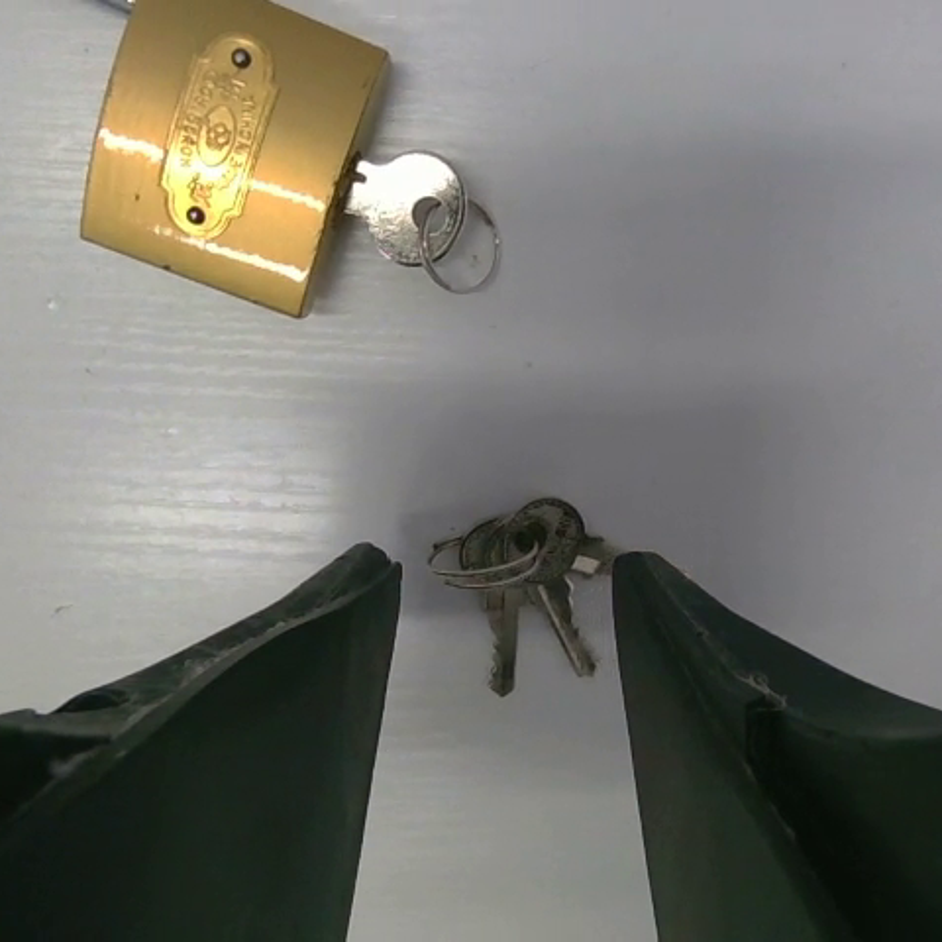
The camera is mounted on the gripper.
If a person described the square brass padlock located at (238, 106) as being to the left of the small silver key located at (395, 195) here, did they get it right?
yes
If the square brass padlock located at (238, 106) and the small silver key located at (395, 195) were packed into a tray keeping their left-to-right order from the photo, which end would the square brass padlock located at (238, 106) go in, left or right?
left
